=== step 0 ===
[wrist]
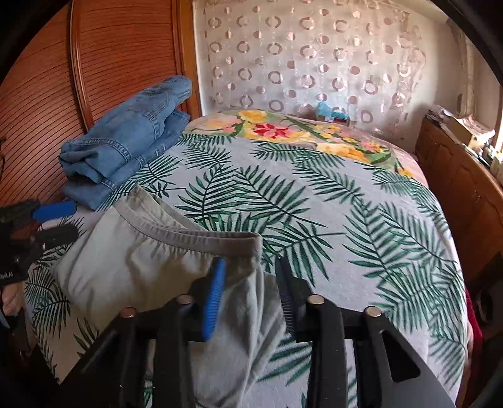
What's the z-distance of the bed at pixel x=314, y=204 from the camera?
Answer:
It's 223 mm away.
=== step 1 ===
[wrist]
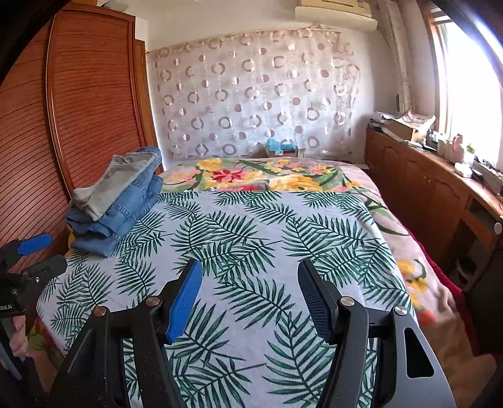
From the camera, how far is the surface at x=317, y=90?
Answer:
1604 mm.
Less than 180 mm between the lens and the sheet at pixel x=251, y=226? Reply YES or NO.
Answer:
NO.
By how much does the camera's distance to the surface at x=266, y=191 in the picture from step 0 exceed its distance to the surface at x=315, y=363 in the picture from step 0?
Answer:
Around 197 mm, I think.
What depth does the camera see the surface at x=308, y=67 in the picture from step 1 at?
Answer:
The camera is 1483 mm from the surface at x=308, y=67 in the picture from step 1.
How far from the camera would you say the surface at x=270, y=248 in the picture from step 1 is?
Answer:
Roughly 331 mm from the viewpoint.
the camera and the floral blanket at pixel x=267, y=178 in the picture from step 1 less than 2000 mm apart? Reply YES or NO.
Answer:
YES.
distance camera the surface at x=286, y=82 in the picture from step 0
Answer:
About 1572 mm.
